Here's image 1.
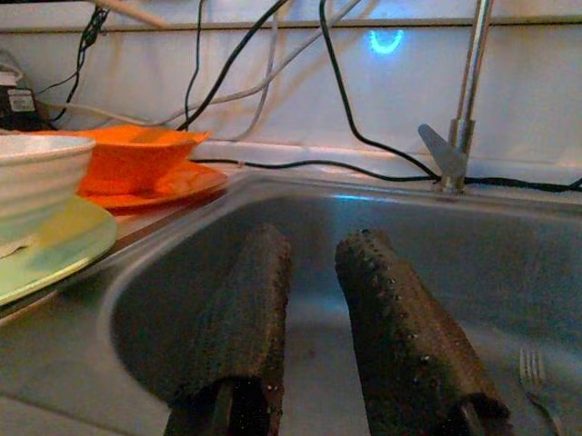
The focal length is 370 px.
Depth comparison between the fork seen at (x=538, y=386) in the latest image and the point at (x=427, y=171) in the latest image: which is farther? point at (x=427, y=171) in the latest image
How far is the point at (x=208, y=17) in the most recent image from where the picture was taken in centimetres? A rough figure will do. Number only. 51
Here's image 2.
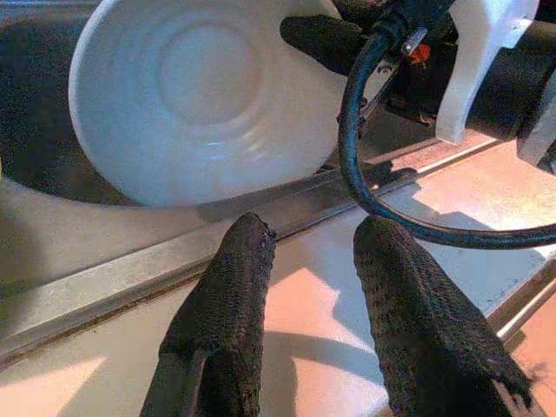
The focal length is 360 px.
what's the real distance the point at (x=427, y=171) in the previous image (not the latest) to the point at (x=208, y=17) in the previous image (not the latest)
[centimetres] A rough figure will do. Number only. 37
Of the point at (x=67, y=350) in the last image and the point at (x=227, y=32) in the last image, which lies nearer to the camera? point at (x=67, y=350) in the last image
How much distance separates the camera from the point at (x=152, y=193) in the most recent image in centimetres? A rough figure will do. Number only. 21
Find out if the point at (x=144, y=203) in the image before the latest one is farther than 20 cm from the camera Yes
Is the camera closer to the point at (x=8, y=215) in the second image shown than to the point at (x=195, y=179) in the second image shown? Yes
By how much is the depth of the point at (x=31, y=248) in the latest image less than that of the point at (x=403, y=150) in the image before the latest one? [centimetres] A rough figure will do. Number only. 38
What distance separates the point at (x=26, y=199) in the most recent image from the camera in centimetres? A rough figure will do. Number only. 15
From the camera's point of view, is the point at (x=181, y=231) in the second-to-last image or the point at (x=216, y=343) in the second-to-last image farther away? point at (x=181, y=231) in the second-to-last image
